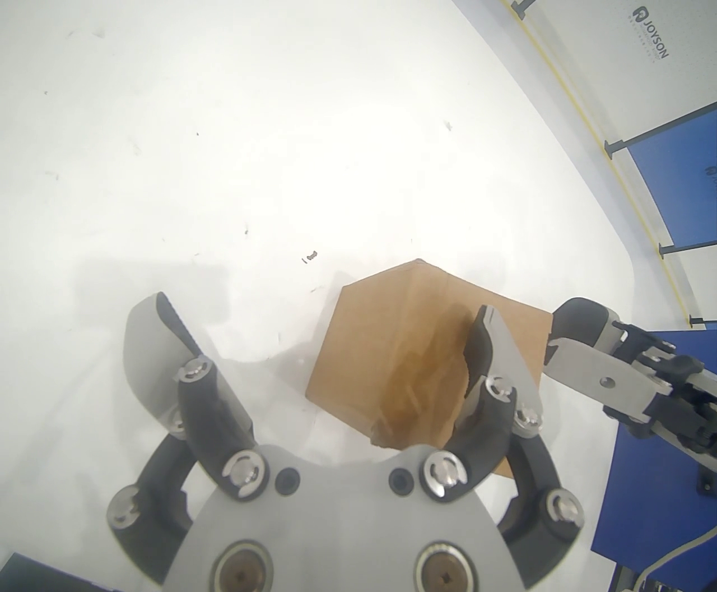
Between pixel [209, 10] and pixel [617, 194], the more distant from the lens is pixel [617, 194].
Relative to the camera, pixel [622, 92] sits at a depth of 1906 millimetres.
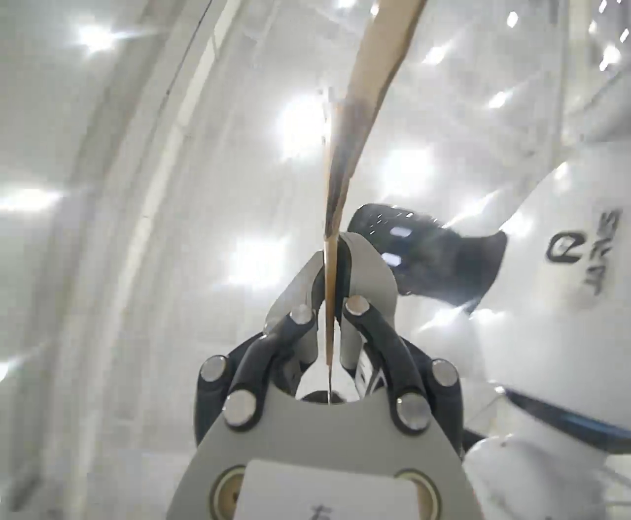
Between pixel [161, 427] and pixel [101, 67], the more distant from the lens is pixel [101, 67].
Relative to the camera, pixel [433, 102] sits at a depth of 3648 millimetres.
